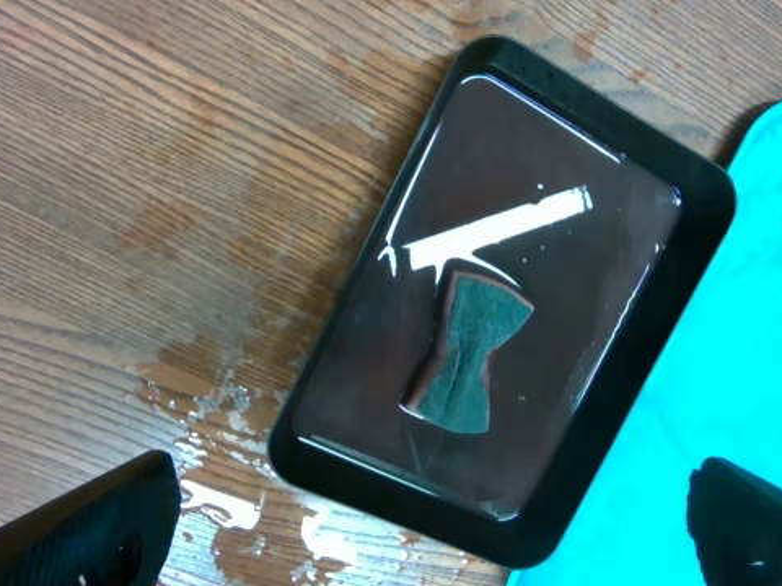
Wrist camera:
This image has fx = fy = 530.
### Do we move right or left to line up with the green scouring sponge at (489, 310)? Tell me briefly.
I'm going with right.

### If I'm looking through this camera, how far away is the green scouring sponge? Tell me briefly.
I'd estimate 30.8 cm.

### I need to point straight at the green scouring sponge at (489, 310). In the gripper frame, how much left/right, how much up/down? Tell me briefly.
Go 3.1 cm right and 7.2 cm down.

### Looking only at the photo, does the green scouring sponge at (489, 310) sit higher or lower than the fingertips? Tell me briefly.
The green scouring sponge at (489, 310) is higher in the photo.

